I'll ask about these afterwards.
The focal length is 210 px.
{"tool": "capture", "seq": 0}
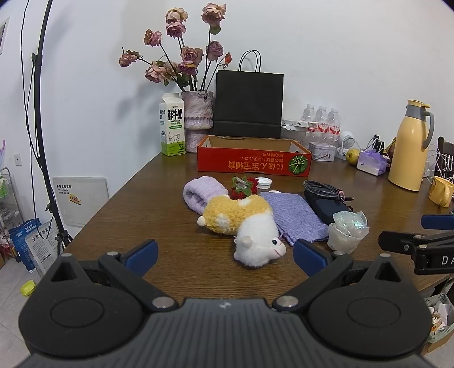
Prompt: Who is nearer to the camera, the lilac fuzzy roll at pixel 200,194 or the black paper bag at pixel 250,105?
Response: lilac fuzzy roll

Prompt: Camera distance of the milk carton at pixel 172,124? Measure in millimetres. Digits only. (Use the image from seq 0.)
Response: 720

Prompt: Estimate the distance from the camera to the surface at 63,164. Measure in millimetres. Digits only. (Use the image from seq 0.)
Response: 926

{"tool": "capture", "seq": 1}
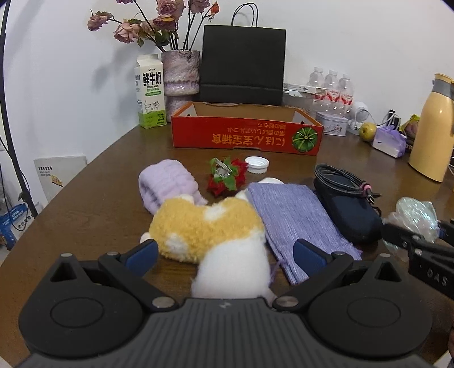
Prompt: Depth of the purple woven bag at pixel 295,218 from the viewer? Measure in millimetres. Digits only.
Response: 233

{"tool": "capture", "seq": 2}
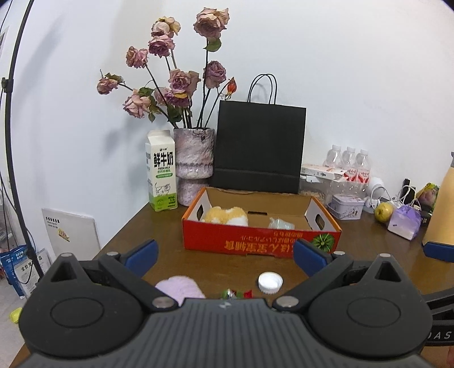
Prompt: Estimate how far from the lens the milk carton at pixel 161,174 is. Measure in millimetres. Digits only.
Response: 580

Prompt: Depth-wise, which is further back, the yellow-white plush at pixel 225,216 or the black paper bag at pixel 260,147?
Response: black paper bag

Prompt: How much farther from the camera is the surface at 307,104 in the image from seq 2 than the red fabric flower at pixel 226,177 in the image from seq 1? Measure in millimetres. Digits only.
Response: 364

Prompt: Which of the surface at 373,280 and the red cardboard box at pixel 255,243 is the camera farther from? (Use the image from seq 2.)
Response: red cardboard box at pixel 255,243

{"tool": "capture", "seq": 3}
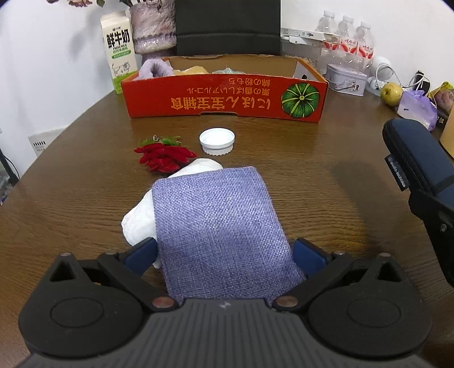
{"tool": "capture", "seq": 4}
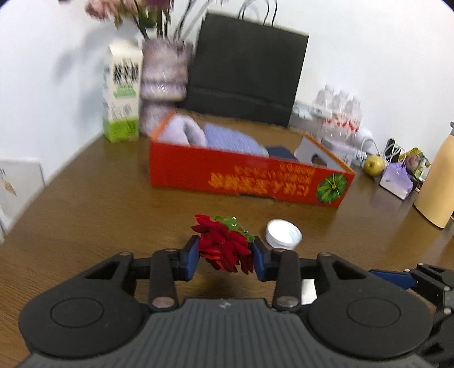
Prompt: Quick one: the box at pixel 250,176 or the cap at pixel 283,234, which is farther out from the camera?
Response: box

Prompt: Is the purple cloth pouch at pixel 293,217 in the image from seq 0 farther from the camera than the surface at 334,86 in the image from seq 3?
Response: no

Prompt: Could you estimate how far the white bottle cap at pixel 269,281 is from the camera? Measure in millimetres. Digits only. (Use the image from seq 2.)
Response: 322

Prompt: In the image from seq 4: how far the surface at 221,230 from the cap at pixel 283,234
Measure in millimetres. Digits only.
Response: 119

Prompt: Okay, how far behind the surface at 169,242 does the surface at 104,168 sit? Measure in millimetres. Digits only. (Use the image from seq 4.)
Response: 103

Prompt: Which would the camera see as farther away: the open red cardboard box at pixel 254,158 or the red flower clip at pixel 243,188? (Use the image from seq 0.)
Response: open red cardboard box

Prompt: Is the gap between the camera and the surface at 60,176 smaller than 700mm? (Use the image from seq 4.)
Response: yes

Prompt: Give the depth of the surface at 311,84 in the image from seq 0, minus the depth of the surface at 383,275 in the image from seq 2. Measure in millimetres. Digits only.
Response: 724

